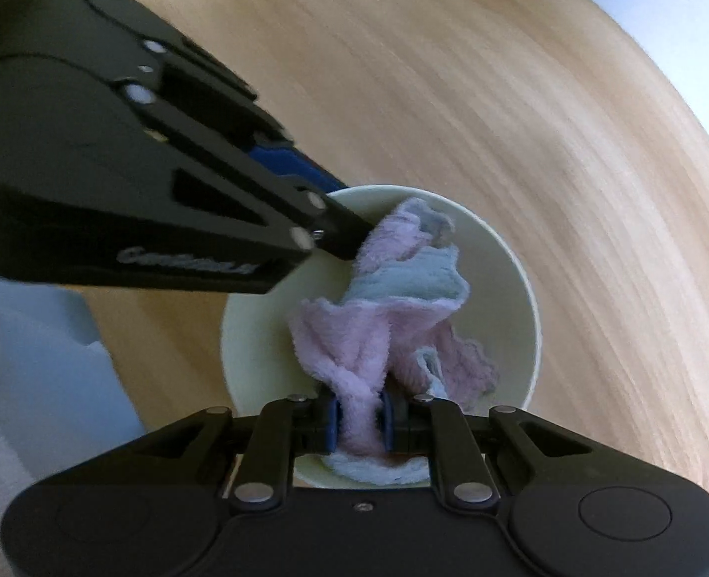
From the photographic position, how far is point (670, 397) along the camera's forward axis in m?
0.184

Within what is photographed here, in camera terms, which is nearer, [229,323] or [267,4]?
[229,323]

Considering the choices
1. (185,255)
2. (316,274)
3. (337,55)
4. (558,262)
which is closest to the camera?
(185,255)

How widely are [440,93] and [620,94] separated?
0.159 meters

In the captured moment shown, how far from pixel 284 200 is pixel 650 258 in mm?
244

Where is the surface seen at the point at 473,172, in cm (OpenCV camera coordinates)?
(7.3, -7.2, 21.3)

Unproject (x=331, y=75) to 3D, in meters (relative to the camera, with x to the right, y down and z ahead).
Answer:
(-0.016, -0.147, 0.227)

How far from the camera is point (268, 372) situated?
142 millimetres

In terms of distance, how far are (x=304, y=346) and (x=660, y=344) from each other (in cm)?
23.8

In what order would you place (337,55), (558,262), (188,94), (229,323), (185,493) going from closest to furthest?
1. (185,493)
2. (188,94)
3. (229,323)
4. (558,262)
5. (337,55)

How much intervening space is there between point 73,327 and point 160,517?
239mm

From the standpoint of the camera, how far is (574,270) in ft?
0.662

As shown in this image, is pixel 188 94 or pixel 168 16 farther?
pixel 168 16

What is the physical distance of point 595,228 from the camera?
8.02 inches

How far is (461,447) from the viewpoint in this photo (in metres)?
0.072

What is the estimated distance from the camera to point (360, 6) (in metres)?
0.235

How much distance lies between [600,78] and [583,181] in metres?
0.108

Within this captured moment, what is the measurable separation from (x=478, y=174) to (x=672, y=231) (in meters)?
0.163

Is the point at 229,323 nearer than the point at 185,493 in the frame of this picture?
No

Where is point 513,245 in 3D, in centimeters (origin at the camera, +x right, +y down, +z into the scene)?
(9.4, -2.6, 20.7)

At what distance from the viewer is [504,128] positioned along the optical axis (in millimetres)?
215

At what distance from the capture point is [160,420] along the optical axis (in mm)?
205

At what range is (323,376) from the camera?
116 mm
